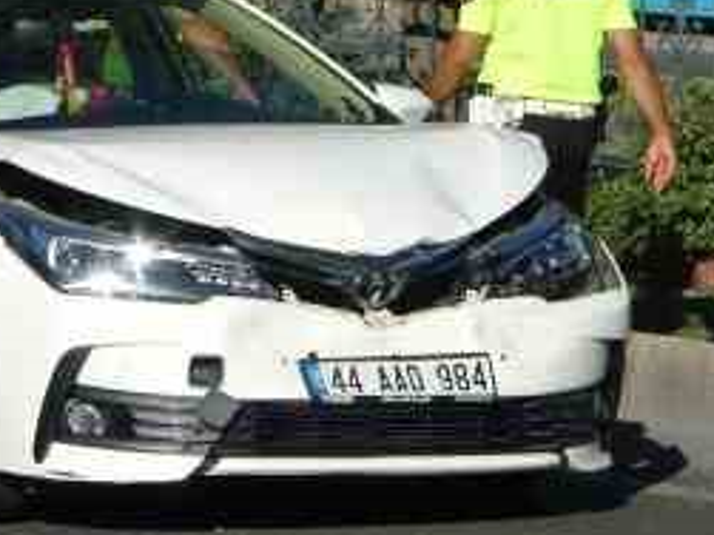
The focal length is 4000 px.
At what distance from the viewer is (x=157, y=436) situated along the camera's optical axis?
372 inches

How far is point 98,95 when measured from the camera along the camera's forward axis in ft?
34.5

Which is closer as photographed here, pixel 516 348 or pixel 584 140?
pixel 516 348

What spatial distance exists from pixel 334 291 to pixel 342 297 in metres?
0.02

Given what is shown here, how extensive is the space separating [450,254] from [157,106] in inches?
49.1

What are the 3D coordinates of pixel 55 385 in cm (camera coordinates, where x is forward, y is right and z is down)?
(944, -71, 28)

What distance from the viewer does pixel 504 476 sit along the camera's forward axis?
35.6 feet

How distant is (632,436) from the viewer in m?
12.4

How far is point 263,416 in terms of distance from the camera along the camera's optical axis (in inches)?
371

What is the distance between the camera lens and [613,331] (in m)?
10.1

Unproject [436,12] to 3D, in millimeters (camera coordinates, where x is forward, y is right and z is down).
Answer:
(17549, 349, -1116)

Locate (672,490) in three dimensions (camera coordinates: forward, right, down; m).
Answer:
(11.09, 0.87, 0.62)

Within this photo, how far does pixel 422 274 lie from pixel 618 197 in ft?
17.0

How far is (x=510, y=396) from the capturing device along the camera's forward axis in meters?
9.74

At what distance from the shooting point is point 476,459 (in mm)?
9732

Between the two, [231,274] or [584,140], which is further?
[584,140]

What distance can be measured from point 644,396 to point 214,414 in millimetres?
3742

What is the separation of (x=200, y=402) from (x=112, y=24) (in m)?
1.77

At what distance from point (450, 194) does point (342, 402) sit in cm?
70

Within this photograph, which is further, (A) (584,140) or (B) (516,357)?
(A) (584,140)

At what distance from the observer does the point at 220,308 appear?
938 cm
